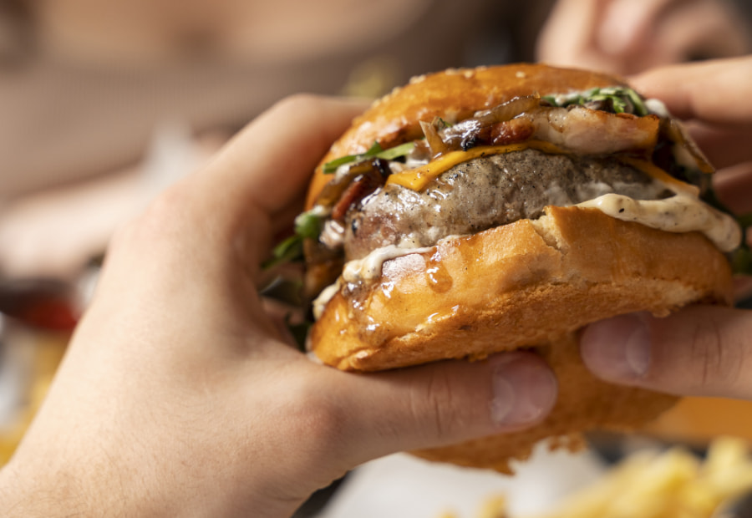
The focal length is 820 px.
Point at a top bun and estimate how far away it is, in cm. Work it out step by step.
Pixel: (449, 104)
Opposite edges: (321, 161), (622, 78)
Apparent span = √((622 - 321)² + (161 - 78)²) = 312 px
Real span ≈ 8.2 cm
Depth = focal length · real span / apparent span = 820 · 8.2 / 312 = 21.6 cm
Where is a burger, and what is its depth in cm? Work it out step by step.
Pixel: (510, 235)
Opposite edges: (302, 248), (730, 218)
Apparent span = √((730 - 302)² + (248 - 218)²) = 429 px
Real span ≈ 10.7 cm
Depth = focal length · real span / apparent span = 820 · 10.7 / 429 = 20.5 cm
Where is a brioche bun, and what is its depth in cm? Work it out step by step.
Pixel: (511, 279)
Opposite edges: (324, 159), (675, 399)
Apparent span = √((675 - 324)² + (399 - 159)²) = 425 px
Real span ≈ 10.5 cm
Depth = focal length · real span / apparent span = 820 · 10.5 / 425 = 20.3 cm
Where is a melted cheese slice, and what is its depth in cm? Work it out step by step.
Pixel: (490, 150)
Opposite edges: (389, 175), (695, 188)
Apparent span = √((695 - 389)² + (188 - 175)²) = 306 px
Real span ≈ 7.5 cm
Depth = focal length · real span / apparent span = 820 · 7.5 / 306 = 20.1 cm
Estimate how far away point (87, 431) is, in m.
0.202
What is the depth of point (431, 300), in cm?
19.5
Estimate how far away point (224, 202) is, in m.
0.248
